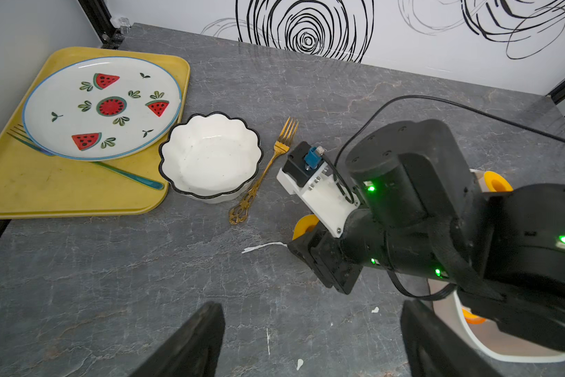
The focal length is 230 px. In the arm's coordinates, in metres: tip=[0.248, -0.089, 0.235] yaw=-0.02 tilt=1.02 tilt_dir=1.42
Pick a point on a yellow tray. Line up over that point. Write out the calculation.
Yellow tray: pixel (53, 191)
Going straight down, the gripper lands at: (274, 321)
Offset right in the picture ≈ -0.305 m
Offset up in the picture ≈ 0.142 m
Picture right, in the arm's axes = (cos(yaw), sin(yaw)) = (cos(-0.02), sin(-0.02)) = (1.000, -0.020)
Picture up, in the arm's axes = (-sin(yaw), cos(yaw)) = (0.020, 1.000)
Move = offset right × picture right + offset up × picture up = -0.305 × (1.000, -0.020) + 0.142 × (0.020, 1.000) = (-0.302, 0.148) m
Goal = tip + move = (0.248, -0.089) + (-0.302, 0.148) = (-0.054, 0.059) m
Length of the move = √((-0.302)² + 0.148²) = 0.336 m
Lined up before moving (within 0.02 m)? 0.336 ≥ 0.02, so no
